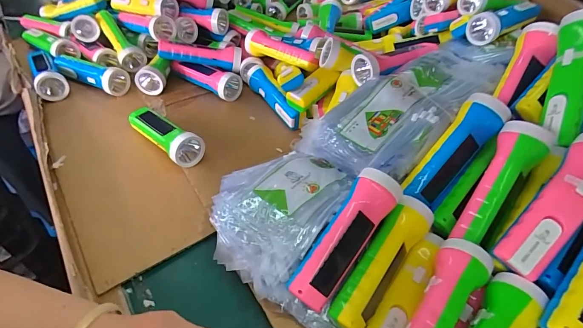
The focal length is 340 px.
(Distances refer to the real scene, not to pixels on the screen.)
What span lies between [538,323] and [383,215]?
0.167 metres

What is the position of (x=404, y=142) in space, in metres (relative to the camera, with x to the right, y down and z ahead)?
(0.146, -0.028, 0.441)

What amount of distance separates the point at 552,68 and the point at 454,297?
30.2 centimetres

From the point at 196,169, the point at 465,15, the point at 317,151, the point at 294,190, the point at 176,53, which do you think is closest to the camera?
the point at 294,190

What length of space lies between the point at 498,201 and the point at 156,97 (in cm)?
60.3

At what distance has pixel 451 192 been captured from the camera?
411mm

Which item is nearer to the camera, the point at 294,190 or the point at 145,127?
the point at 294,190

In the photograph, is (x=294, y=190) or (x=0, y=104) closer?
(x=294, y=190)

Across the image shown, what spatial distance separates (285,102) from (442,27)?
33.9 centimetres

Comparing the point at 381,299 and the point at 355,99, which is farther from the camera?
the point at 355,99

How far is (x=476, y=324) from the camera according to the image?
0.322 meters

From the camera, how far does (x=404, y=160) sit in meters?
0.427

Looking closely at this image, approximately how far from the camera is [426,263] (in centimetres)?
39.0

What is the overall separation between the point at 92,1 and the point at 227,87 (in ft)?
1.468

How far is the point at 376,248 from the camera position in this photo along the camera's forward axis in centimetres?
37.1

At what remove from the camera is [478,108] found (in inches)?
15.89

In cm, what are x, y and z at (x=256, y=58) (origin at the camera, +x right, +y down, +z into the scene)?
(-7.1, -21.7, 70.1)

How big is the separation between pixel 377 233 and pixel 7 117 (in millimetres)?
1197

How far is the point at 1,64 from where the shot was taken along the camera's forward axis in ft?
3.200

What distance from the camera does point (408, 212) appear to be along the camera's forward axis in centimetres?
38.4

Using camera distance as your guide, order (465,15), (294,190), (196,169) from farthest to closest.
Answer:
(465,15) > (196,169) > (294,190)

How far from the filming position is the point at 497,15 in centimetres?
58.0

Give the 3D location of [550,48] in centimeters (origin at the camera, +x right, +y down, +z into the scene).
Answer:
(33.5, -15.0, 44.0)
